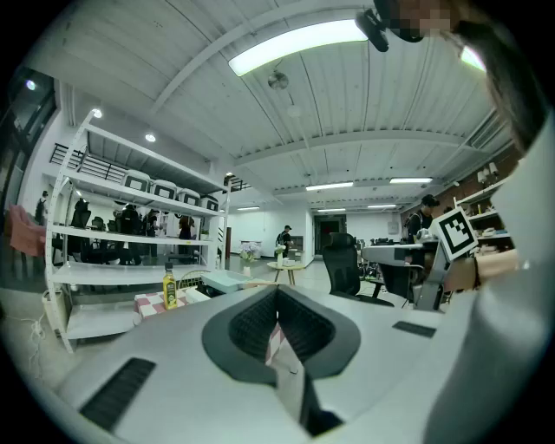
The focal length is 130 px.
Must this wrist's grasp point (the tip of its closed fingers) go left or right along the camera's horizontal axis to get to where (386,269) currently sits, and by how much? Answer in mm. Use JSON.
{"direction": "right", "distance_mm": 177}

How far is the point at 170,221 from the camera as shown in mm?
4345

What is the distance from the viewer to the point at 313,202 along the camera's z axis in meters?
5.440

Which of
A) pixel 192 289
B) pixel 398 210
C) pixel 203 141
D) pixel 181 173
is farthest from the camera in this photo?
pixel 398 210

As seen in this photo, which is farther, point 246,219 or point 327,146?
point 246,219

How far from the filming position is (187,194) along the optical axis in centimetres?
146.5

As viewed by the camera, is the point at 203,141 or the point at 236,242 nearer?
the point at 203,141

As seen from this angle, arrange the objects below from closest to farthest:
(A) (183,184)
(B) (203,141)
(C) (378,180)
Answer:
(A) (183,184) < (B) (203,141) < (C) (378,180)

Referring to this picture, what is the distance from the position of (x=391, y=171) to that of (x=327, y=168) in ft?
6.230

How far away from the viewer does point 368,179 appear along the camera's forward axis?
344.2cm

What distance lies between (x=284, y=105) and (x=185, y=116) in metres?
1.580

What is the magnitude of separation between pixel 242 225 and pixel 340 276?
5.174 meters

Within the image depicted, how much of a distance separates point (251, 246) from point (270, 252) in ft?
15.205

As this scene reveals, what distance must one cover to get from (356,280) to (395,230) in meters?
5.485

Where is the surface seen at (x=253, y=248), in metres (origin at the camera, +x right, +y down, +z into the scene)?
(-0.162, 0.183, 0.898)

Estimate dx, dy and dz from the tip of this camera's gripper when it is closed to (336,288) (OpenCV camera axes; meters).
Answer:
(0.602, 0.617, 1.069)

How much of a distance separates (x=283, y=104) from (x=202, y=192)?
1904 mm

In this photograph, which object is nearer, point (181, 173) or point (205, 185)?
point (181, 173)

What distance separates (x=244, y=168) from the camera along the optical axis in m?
3.148

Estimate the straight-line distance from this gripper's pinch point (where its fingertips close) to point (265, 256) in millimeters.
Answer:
5561

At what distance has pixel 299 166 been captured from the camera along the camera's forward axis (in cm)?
308.7

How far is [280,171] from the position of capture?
3.391 meters

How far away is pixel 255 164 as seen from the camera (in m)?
3.071

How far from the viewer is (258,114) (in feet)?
5.444

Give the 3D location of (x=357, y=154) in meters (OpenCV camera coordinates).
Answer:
(1.786, -1.497, 2.434)

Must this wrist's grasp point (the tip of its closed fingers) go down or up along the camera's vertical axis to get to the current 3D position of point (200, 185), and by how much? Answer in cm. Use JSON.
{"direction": "up", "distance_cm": 60.6}

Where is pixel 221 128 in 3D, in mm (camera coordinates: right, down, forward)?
(-966, -1645, 1908)
